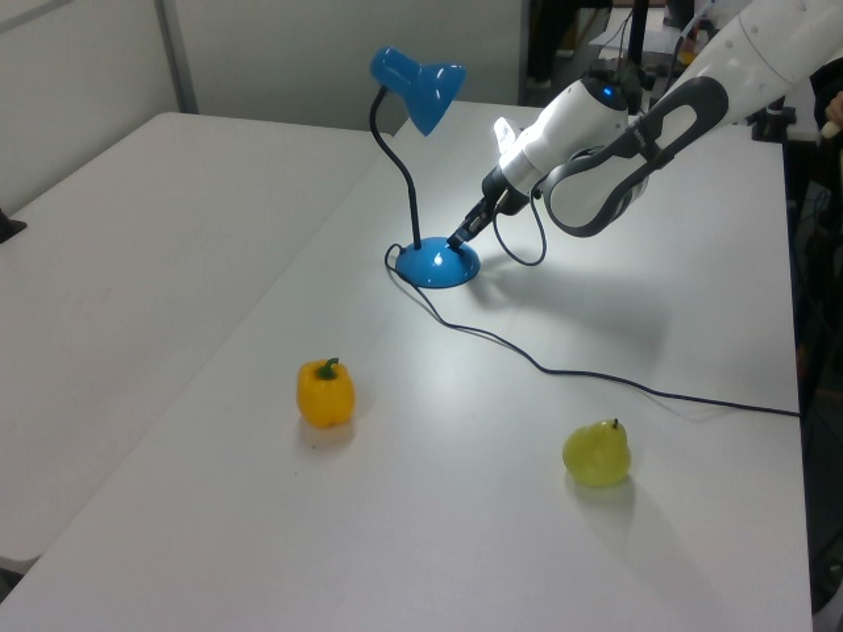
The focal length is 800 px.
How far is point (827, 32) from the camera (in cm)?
86.3
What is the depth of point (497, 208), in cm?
119.1
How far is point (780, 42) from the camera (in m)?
0.881
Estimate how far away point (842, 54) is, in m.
0.894
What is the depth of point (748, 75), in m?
0.909
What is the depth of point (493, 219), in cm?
122.6
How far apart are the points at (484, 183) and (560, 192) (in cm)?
19.9
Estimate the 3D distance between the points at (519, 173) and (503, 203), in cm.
6.2
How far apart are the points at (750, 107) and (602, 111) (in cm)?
18.5
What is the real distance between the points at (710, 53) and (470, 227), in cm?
41.5
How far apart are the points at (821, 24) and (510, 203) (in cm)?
46.1
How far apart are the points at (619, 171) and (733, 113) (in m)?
0.142
